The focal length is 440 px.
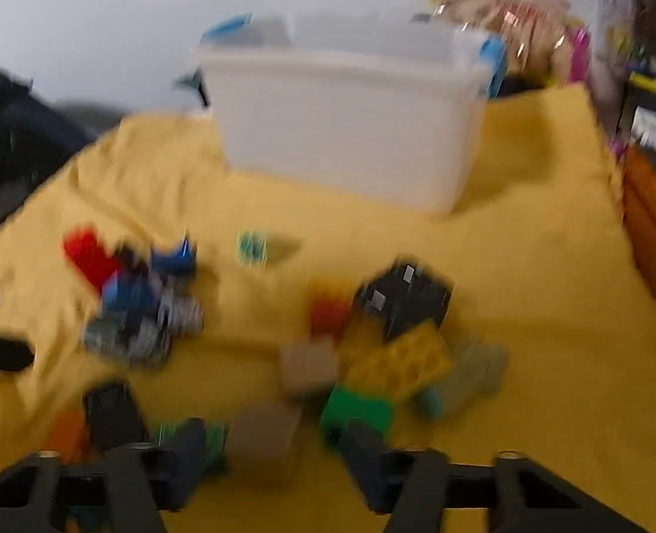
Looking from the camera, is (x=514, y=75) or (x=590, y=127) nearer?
(x=590, y=127)

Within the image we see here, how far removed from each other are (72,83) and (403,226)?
971mm

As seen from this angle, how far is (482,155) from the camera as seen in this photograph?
1.477ft

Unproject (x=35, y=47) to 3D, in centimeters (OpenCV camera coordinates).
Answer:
(-71.5, -59.9, 83.9)

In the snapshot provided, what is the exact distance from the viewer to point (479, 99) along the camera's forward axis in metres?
0.308

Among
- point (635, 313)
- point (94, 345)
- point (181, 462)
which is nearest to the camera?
point (181, 462)

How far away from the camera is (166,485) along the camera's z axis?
0.085 m

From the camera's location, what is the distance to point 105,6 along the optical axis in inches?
29.87

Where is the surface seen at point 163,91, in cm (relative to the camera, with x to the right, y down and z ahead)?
(-35.2, -40.2, 87.8)

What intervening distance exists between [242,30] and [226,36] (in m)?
0.029

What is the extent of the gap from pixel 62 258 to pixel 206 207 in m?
0.141

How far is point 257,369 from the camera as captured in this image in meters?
0.249

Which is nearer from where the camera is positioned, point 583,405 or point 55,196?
point 583,405

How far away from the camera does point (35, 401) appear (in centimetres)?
21.7

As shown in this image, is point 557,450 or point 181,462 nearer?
point 181,462

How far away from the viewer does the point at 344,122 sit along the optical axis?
0.352 meters

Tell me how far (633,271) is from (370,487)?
34.7cm

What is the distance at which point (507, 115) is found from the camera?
446mm

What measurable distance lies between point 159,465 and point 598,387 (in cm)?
25.3

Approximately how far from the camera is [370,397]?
199 mm

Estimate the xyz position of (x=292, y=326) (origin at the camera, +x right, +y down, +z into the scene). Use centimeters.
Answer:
(-2.2, 3.8, 27.8)

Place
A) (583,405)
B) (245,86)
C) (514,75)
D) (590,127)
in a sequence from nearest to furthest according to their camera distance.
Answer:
1. (583,405)
2. (245,86)
3. (590,127)
4. (514,75)

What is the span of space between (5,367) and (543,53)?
634 mm
